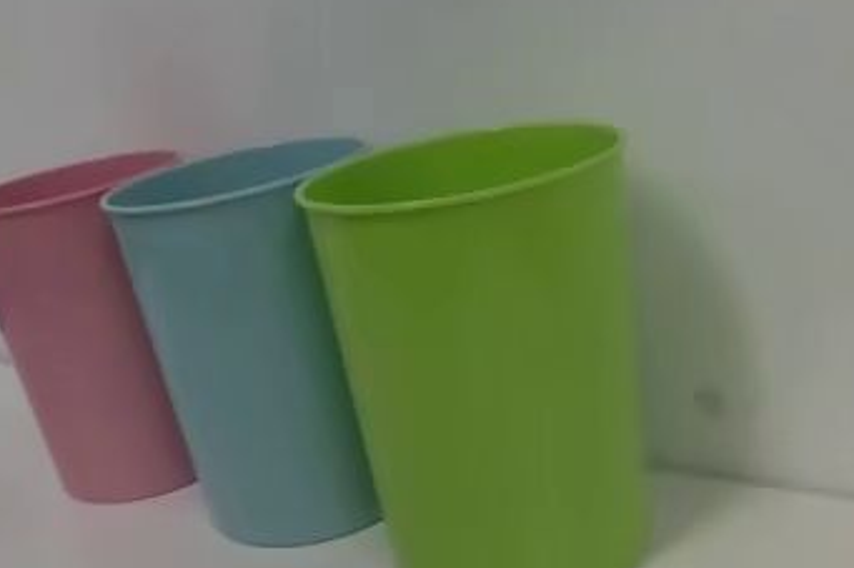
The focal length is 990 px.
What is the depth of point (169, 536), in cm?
66.1
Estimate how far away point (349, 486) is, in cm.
61.4
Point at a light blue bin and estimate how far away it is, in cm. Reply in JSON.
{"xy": [226, 284], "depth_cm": 54.0}
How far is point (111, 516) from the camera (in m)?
0.705
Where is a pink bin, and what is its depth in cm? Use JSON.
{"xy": [61, 289], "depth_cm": 64.3}
